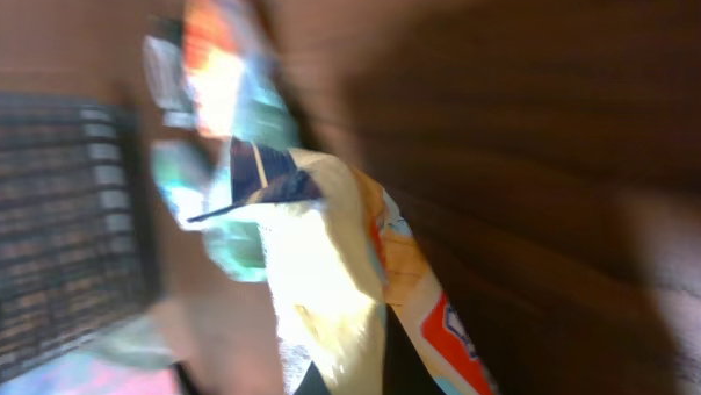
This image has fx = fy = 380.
* **measured depth of the spot at (685, 205):** 87 mm.
* **3D distance between the spot at (684, 189) and the spot at (194, 181):** 314 mm.
* **viewer distance to the spot at (189, 212):** 323 mm.
* **the spot at (11, 138) depth:** 444 mm.
* **d(the spot at (685, 205), the spot at (11, 138)):** 601 mm.
* **depth to the spot at (488, 124):** 122 mm.
* **the spot at (684, 189) range from camera:** 87 mm.
